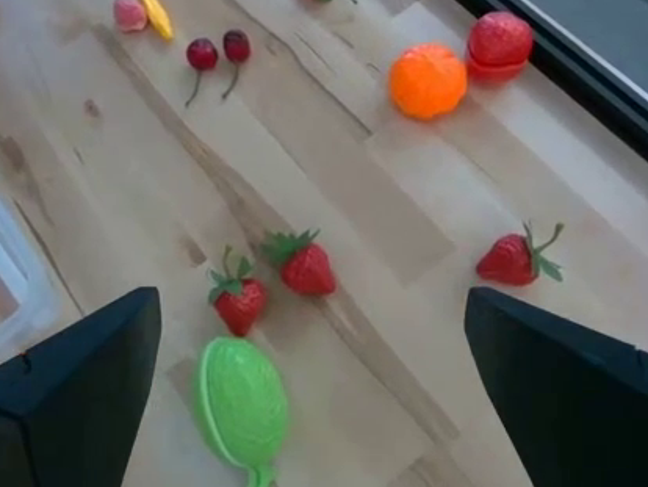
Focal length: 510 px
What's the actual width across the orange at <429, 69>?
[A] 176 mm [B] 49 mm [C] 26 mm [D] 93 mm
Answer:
B
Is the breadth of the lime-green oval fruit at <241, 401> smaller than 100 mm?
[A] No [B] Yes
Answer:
B
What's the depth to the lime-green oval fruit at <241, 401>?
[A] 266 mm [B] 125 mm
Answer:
A
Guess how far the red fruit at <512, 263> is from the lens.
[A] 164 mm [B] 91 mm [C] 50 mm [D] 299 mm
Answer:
D
